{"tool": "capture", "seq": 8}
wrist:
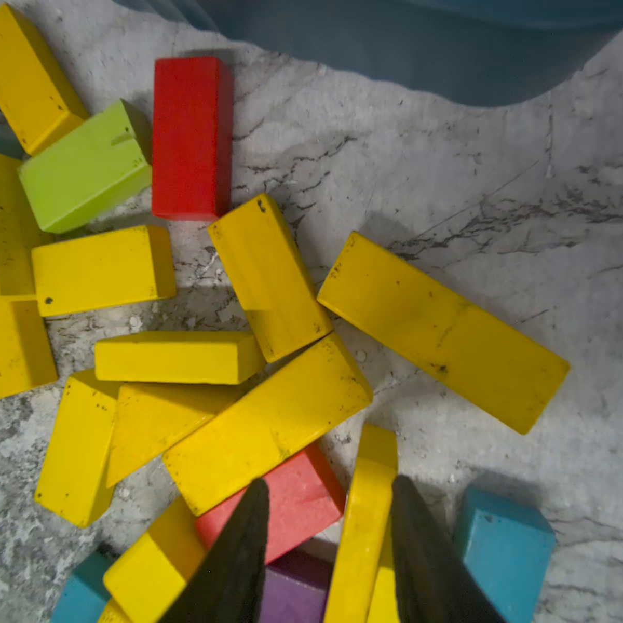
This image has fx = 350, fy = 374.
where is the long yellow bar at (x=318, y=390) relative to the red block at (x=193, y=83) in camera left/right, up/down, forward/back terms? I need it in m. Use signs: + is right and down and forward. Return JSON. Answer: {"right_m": 0.051, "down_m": 0.117, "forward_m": -0.001}
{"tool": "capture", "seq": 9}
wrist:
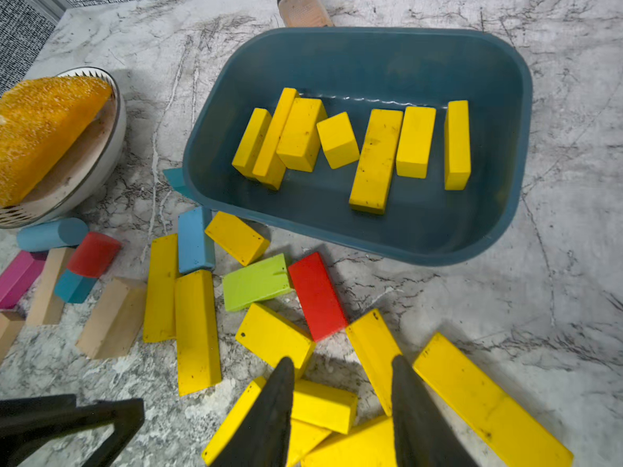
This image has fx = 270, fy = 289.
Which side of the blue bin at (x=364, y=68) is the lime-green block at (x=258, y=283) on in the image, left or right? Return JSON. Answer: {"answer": "left"}
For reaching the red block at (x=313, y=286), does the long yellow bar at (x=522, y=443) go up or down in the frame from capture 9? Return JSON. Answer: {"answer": "up"}
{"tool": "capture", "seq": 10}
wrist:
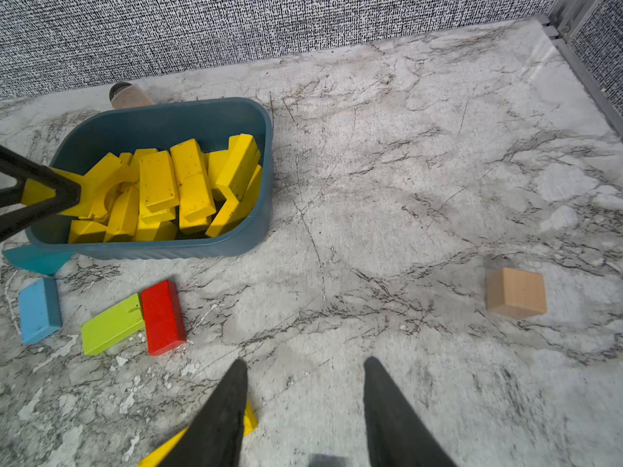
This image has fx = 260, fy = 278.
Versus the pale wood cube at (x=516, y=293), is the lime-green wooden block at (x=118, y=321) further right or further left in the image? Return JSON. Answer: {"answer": "left"}
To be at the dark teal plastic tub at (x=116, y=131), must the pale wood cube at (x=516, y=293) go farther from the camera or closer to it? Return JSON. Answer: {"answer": "farther"}
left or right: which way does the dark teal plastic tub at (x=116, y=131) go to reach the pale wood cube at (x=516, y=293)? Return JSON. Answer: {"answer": "right"}
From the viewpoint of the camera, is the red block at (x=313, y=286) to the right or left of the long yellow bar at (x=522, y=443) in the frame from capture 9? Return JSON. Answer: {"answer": "left"}
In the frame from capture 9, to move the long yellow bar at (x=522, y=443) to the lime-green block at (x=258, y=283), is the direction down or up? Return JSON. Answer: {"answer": "up"}
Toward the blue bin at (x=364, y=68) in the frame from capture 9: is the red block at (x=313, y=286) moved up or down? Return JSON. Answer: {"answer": "up"}
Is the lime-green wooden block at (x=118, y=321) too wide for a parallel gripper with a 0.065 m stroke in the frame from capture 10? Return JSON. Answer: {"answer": false}
